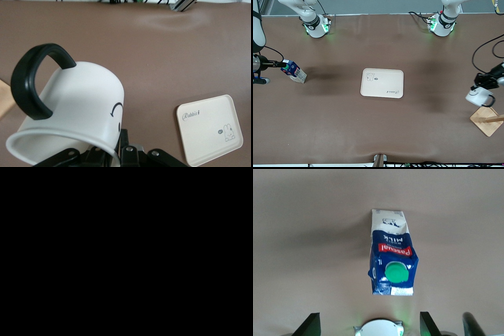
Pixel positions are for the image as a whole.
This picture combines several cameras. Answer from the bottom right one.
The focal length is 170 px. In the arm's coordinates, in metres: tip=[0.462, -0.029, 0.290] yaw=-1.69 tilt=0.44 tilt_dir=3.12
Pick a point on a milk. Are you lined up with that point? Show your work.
Milk: at (393, 257)
Spot straight below the gripper: (369, 215)
Gap right in the image ≈ 0.036 m
Gap up in the image ≈ -0.005 m
Image right, in the arm's axes = (cos(yaw), sin(yaw)) = (cos(-1.69), sin(-1.69)) = (-0.119, -0.993)
Image up, in the arm's axes = (-sin(yaw), cos(yaw)) = (0.993, -0.119)
Move = gap right × image right + gap up × image up = 0.036 × (-0.119, -0.993) + (-0.005) × (0.993, -0.119) = (-0.009, -0.035) m
Target = tip + move = (0.462, -0.029) + (-0.009, -0.035) = (0.453, -0.064) m
Length of the move = √((-0.009)² + (-0.035)²) = 0.036 m
Lined up (within 0.02 m)? 0.036 ≥ 0.02, so no
